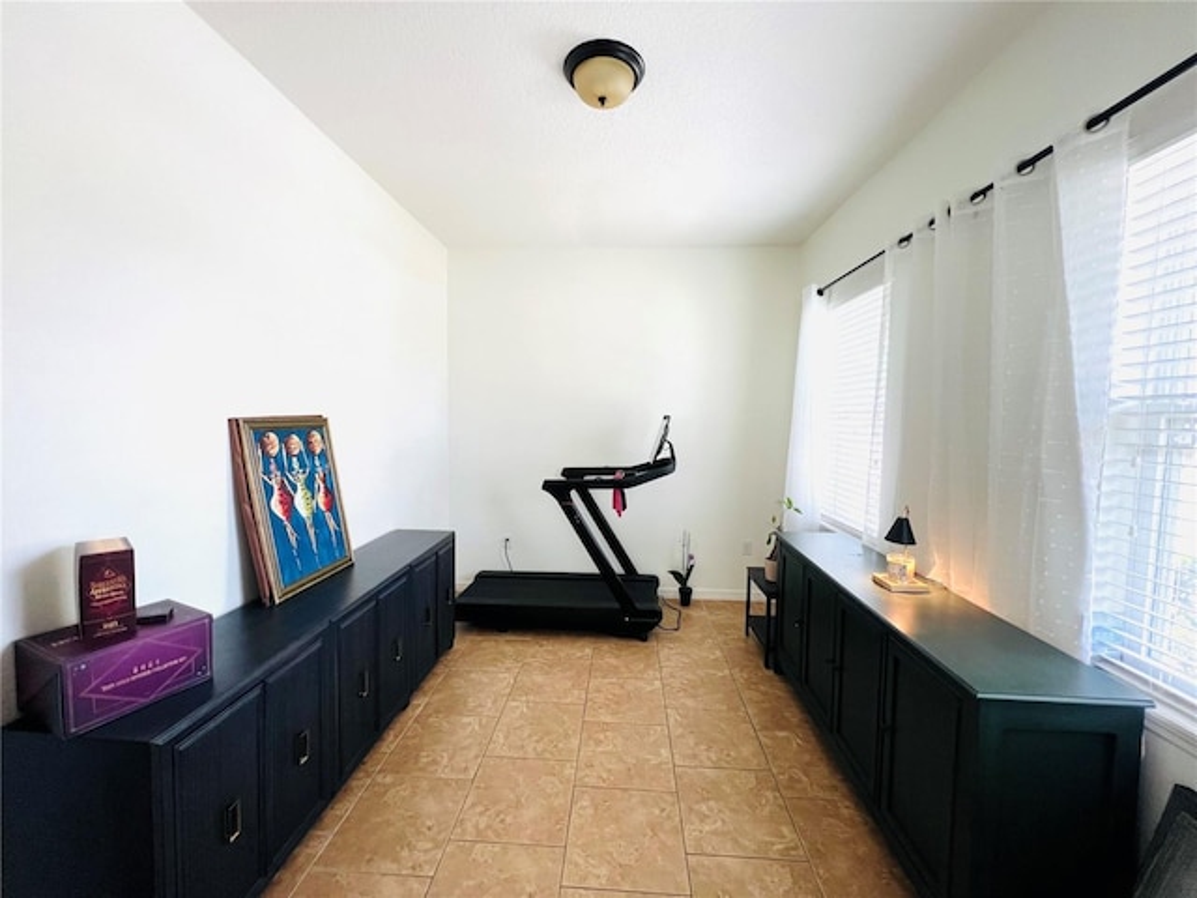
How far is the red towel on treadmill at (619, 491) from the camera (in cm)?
347.5
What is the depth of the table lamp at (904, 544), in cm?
202.0
